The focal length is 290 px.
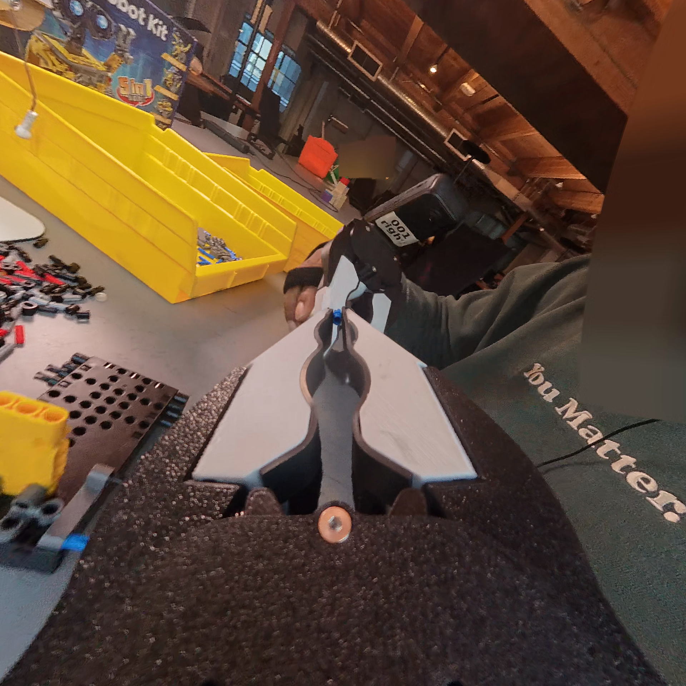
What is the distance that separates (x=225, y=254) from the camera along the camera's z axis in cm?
43.7

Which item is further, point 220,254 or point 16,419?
point 220,254

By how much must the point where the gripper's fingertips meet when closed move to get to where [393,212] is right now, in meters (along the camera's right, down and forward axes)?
(0.046, -0.105, 0.110)

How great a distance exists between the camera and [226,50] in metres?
4.376

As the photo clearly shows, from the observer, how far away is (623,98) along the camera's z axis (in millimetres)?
2980

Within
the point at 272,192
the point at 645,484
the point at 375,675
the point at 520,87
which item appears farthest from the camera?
the point at 520,87

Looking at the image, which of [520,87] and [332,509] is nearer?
[332,509]

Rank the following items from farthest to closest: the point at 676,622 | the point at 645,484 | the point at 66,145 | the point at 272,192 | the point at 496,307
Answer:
1. the point at 272,192
2. the point at 496,307
3. the point at 66,145
4. the point at 645,484
5. the point at 676,622

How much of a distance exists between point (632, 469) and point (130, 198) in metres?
0.435

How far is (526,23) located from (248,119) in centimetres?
365.2

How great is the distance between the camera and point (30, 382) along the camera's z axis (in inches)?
7.10

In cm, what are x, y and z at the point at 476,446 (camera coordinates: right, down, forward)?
(3.3, 2.6, 7.1)

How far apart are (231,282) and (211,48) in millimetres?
6027

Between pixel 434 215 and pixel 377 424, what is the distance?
0.719 feet

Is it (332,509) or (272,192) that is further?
(272,192)

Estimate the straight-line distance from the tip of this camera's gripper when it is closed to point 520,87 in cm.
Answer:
466.2

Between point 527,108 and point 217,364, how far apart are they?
472.8 centimetres

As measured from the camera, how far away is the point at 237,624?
0.135 ft

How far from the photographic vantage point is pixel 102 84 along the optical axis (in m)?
0.425

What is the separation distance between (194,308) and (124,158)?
0.315 m

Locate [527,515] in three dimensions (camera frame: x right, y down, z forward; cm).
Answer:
(3.7, 3.4, 5.8)

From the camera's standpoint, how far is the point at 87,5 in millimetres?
363

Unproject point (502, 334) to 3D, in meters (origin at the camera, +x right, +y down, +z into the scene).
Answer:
(0.202, -0.010, 0.365)

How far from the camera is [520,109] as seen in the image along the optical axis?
3.399 meters

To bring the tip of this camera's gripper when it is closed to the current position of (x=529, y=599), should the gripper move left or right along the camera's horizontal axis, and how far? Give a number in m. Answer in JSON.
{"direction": "right", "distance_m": 0.028}

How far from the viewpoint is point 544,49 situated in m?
2.936

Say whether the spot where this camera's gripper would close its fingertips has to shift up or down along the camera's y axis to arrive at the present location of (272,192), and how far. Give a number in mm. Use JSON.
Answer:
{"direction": "up", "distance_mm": 319}
